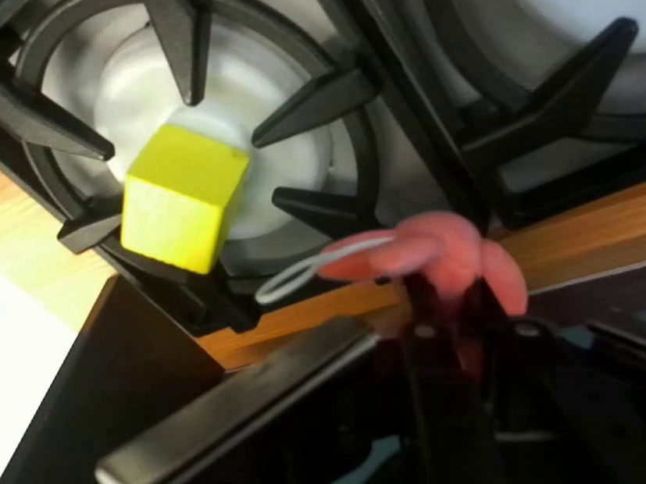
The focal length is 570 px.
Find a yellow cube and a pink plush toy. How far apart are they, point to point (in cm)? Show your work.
Yellow cube: at (187, 169), depth: about 16.0 cm
Pink plush toy: at (437, 247), depth: about 15.3 cm
Difference across the image: about 7.2 cm
Depth difference = 16.0 - 15.3 = 0.7 cm
Total distance = sqrt(difference across the image^2 + depth difference^2) = sqrt(7.2^2 + 0.7^2) = 7.2 cm
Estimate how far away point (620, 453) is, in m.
0.08
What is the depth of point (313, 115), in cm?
15.3
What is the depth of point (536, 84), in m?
0.15
